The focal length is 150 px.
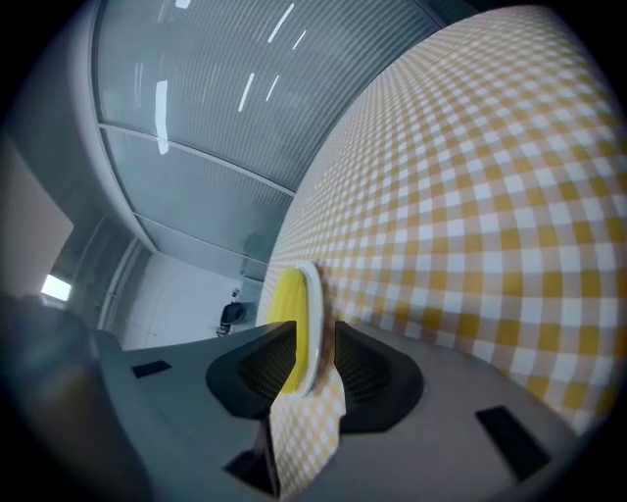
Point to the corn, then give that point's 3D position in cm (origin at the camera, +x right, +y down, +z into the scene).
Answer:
(286, 306), at (-3.3, 6.8, 16.9)

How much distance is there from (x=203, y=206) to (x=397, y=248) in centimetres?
133.9

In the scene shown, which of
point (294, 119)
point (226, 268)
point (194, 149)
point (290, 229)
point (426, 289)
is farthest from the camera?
point (226, 268)

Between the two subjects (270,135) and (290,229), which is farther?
(270,135)

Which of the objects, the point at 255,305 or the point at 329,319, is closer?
the point at 329,319

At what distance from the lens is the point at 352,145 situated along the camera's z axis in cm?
24.3

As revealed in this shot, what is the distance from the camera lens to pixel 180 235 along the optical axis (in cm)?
137.3

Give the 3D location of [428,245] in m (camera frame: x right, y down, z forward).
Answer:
(0.072, -0.002, 0.081)

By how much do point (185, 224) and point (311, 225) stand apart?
1.566 m

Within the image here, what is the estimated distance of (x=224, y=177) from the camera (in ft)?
2.567

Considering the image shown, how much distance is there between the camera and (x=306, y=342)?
0.148 metres

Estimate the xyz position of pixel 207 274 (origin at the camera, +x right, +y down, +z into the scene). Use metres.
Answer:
(-1.835, 0.423, 2.197)

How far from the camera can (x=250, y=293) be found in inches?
83.23

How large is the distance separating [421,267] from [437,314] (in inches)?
1.19

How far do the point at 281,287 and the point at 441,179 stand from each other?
0.200 metres

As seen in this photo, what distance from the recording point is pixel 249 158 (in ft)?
2.242

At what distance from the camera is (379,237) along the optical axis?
0.400 ft

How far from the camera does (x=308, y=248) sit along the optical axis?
0.872 ft
